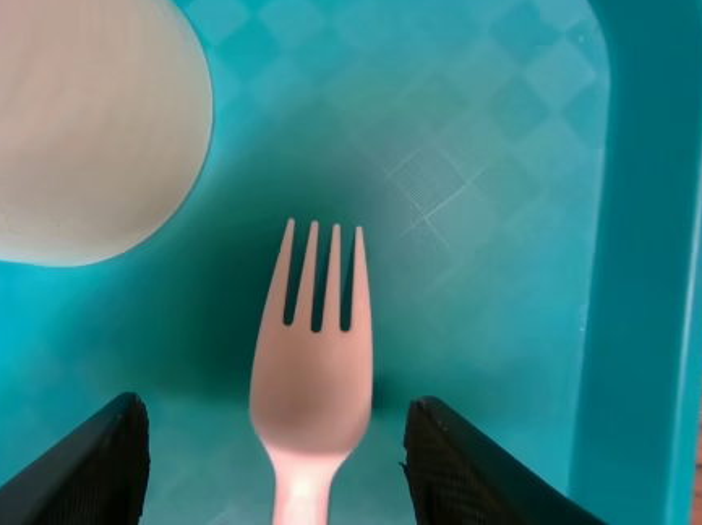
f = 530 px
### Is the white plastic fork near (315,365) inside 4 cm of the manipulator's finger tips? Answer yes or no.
yes

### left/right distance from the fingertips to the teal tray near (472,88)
right 4.5 cm

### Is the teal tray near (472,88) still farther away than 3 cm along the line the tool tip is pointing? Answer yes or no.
yes

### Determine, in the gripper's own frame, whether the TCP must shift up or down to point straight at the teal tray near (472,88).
up

